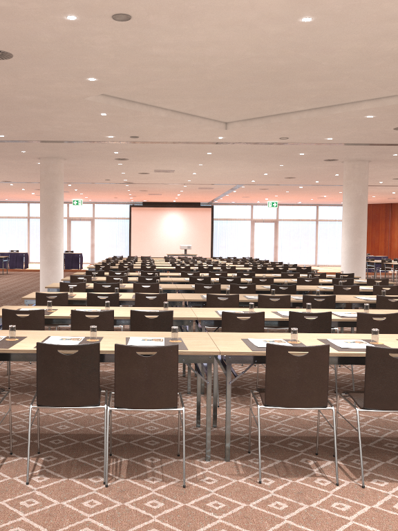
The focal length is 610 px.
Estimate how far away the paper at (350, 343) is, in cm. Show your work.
Edge pixels: (327, 339), (373, 345)
True span ≈ 36.8 cm
Span in the image = √((373 − 327)² + (345 − 339)²) = 46 px
Depth = focal length × true span ÷ span in the image = 610 × 36.8 ÷ 46 = 488.0 cm
